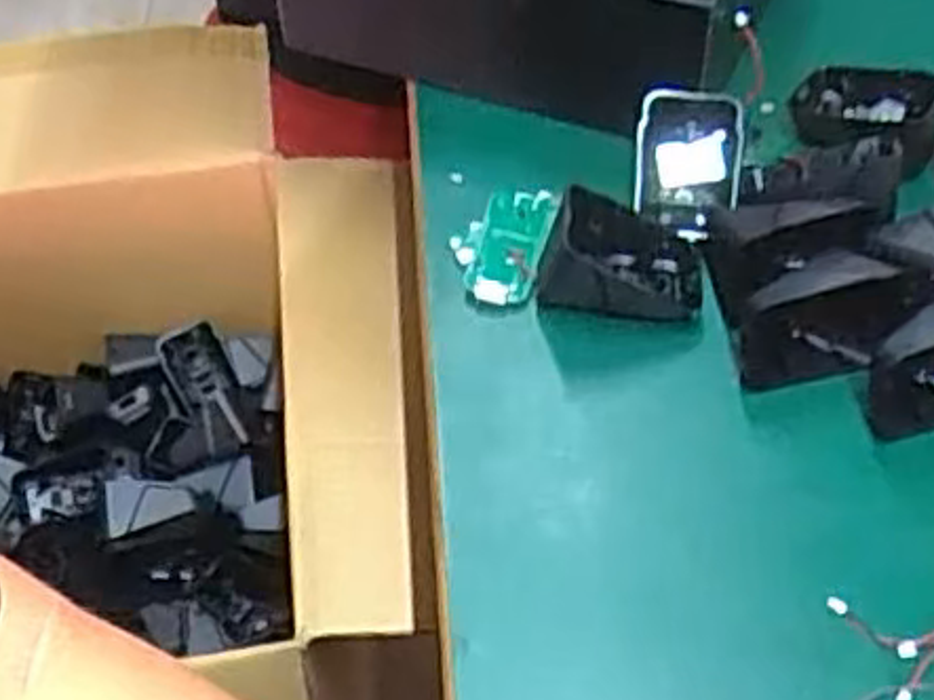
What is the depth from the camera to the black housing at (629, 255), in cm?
52.2
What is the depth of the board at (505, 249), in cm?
55.1
